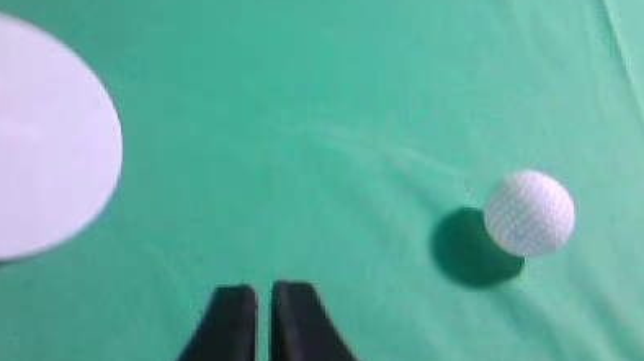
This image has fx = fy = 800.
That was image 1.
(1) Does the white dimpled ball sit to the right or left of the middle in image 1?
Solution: Right.
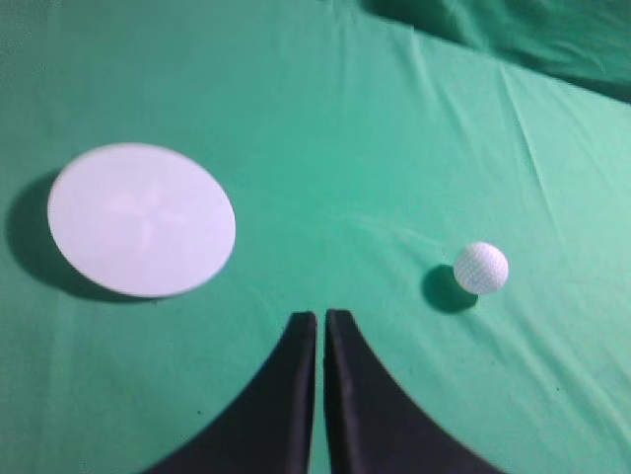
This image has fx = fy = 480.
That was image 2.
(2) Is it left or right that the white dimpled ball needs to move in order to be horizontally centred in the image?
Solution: Left.
